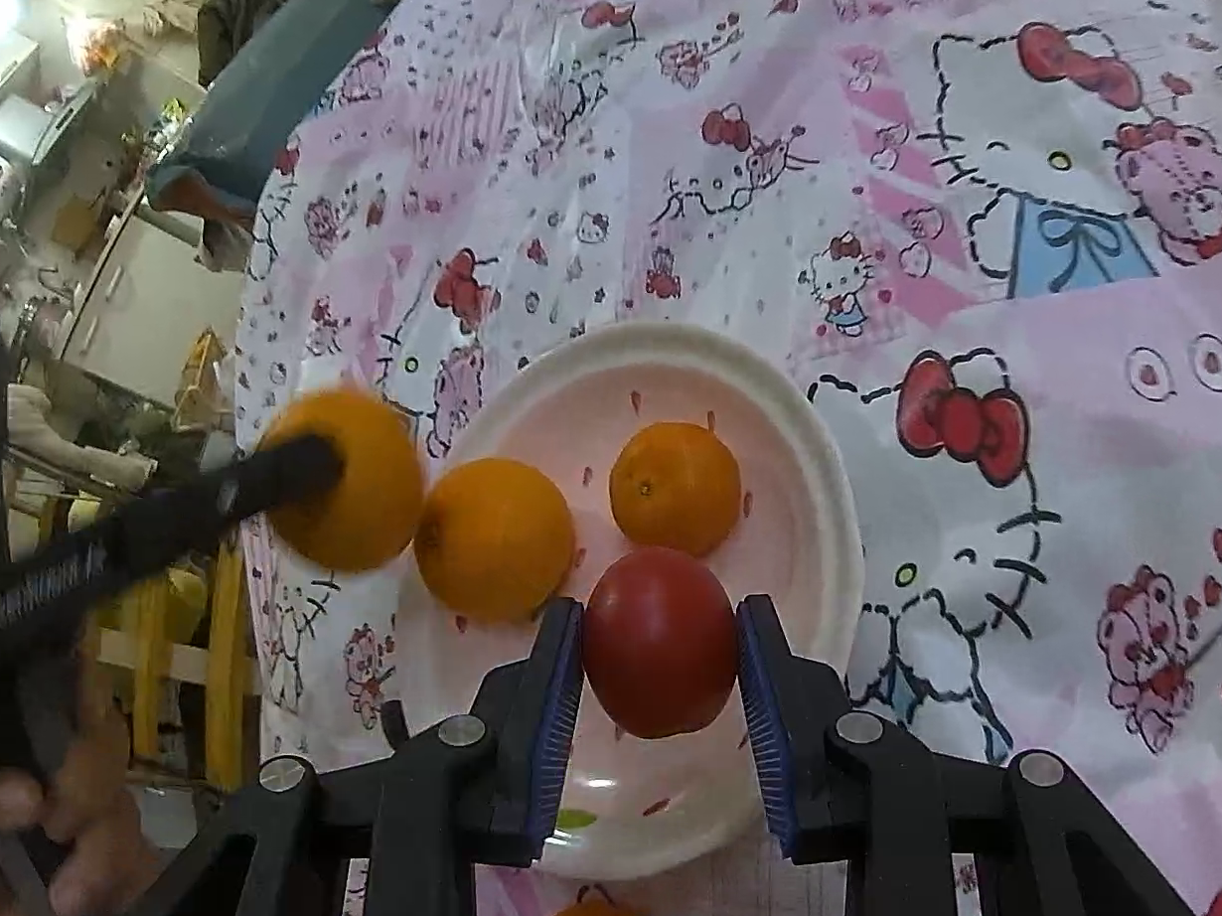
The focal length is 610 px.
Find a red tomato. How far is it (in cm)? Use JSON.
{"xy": [660, 642], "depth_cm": 10.7}
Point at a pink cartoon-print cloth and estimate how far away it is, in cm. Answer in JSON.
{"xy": [1133, 497], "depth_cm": 12.4}
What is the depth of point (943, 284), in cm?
17.5
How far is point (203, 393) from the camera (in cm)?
162.0
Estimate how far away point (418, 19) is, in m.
0.424
